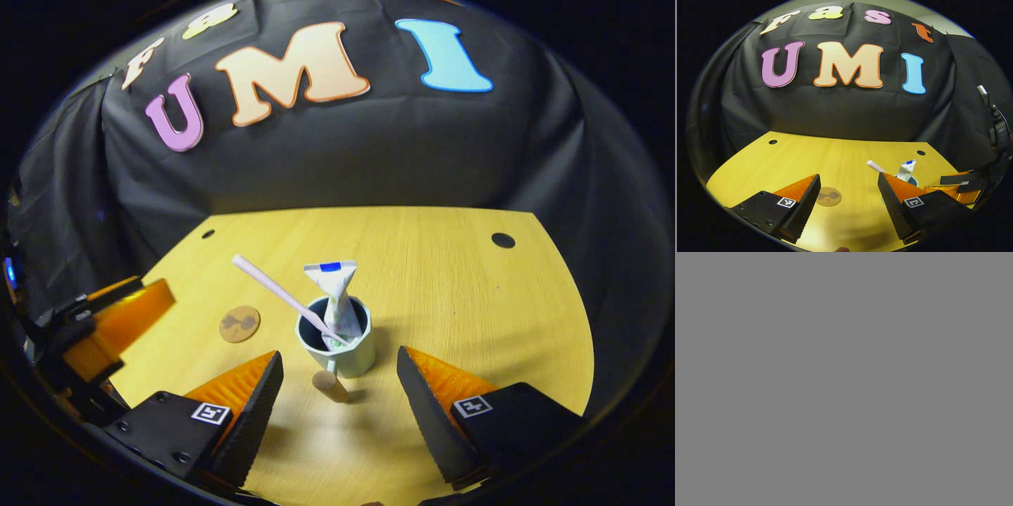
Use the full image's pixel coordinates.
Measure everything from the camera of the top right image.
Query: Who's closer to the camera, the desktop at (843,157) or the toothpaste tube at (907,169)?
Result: the toothpaste tube
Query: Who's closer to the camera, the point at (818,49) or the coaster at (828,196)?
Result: the coaster at (828,196)
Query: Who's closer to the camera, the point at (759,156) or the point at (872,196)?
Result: the point at (872,196)
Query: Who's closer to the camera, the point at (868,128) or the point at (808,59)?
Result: the point at (808,59)
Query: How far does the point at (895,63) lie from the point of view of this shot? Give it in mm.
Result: 464 mm
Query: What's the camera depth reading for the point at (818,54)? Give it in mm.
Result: 450 mm
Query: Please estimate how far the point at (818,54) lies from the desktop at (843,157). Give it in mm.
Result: 592 mm
